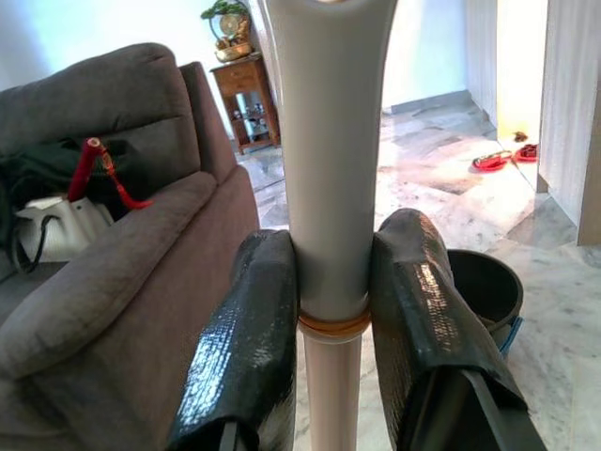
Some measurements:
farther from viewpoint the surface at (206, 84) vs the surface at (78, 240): The surface at (206, 84).
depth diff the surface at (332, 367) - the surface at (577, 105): -102 cm.
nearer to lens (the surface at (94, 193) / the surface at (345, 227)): The surface at (345, 227).
